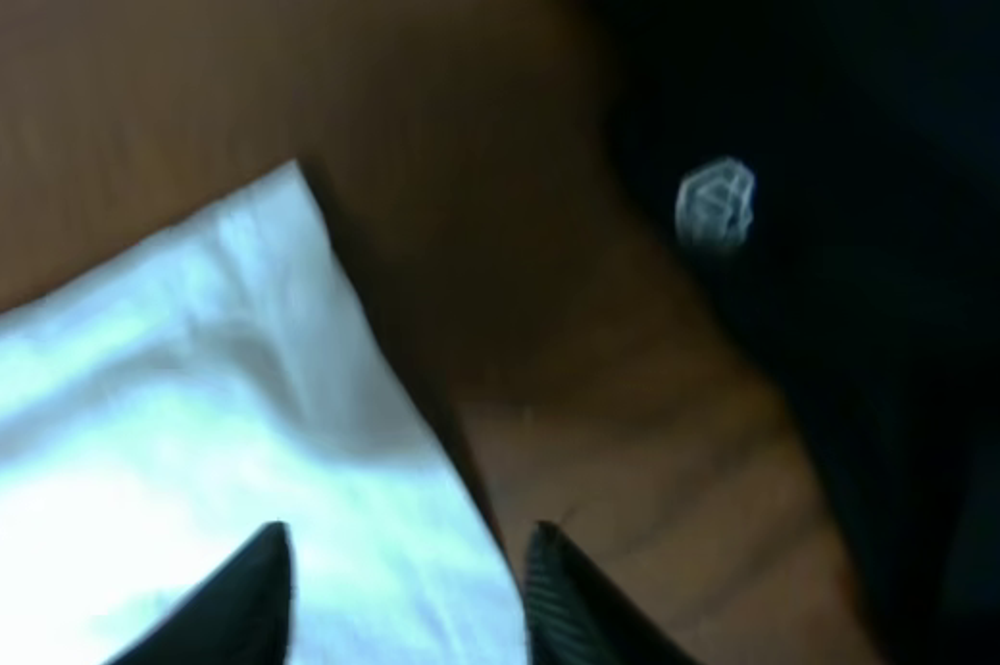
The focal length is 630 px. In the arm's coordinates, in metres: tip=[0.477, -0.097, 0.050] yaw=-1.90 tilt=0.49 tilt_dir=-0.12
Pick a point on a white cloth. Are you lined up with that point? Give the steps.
White cloth: at (45, 467)
Where the gripper would land: (436, 497)
Gap right in the image ≈ -0.102 m
Gap up in the image ≈ 0.005 m
Image right, in the arm's axes = (cos(yaw), sin(yaw)) = (cos(-1.90), sin(-1.90)) = (-0.323, -0.946)
Image up, in the arm's axes = (-sin(yaw), cos(yaw)) = (0.946, -0.323)
Move = gap right · image right + gap up · image up = -0.102 · (-0.323, -0.946) + 0.005 · (0.946, -0.323) = (0.038, 0.095) m
Goal = tip + move = (0.477, -0.097) + (0.038, 0.095) = (0.515, -0.002) m
Distance to move = √(0.038² + 0.095²) = 0.102 m
Lined up (within 0.02 m)? 0.102 ≥ 0.02, so no
